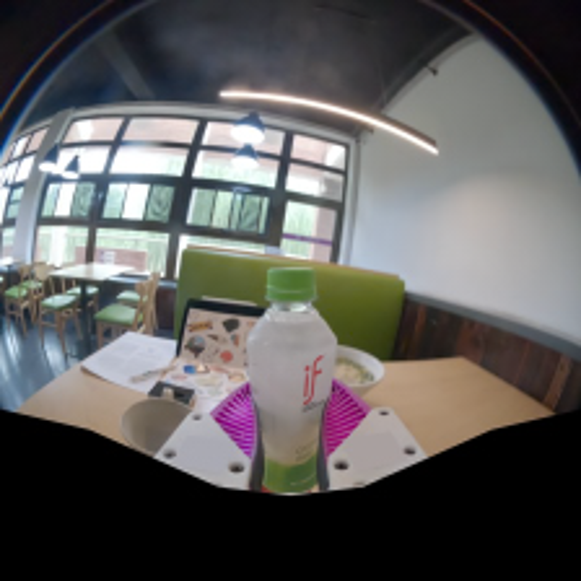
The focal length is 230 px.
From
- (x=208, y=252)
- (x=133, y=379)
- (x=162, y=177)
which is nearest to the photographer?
(x=133, y=379)

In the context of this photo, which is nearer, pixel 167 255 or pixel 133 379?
pixel 133 379

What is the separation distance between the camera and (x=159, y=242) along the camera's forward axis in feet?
8.79

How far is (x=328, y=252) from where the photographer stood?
3.12m

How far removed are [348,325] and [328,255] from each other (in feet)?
6.29

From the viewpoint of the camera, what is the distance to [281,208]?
2937mm

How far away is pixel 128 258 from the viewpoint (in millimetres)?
2594

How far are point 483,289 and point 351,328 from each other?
0.82 m

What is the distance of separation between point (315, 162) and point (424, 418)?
3317 mm

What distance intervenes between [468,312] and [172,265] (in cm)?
313.1

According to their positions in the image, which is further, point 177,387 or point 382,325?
point 382,325

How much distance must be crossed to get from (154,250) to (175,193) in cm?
83.3

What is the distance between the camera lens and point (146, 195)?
8.264 ft

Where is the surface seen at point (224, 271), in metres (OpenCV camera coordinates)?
(-0.383, -0.107, 1.270)

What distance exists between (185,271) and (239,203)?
1889 mm

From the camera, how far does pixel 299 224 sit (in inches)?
118.54

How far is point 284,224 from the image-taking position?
297.4cm

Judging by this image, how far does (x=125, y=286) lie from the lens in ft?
7.23

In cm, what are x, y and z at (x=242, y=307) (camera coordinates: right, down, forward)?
(-15.9, 5.8, 73.7)

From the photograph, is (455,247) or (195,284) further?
(195,284)

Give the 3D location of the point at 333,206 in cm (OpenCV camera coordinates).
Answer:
(60.3, -118.5, 304.3)

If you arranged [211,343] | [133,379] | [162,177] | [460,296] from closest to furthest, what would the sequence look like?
[133,379]
[211,343]
[460,296]
[162,177]

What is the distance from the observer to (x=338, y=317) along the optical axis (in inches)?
52.65
